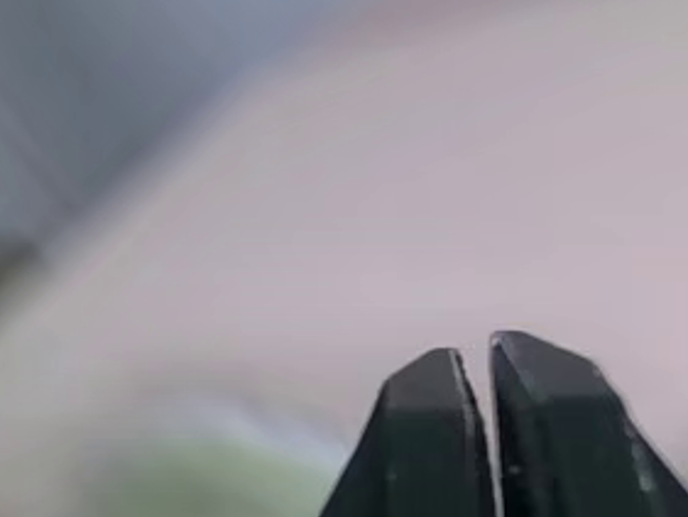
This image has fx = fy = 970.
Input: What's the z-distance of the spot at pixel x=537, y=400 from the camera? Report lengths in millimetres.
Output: approximately 76 millimetres
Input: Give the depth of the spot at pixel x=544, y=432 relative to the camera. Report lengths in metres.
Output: approximately 0.072 metres
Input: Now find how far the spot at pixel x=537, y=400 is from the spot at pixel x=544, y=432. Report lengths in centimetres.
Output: approximately 0.4 centimetres
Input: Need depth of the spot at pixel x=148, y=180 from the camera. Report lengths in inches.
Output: approximately 25.8 inches
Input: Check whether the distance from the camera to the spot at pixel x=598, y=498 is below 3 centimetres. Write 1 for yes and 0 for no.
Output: 0
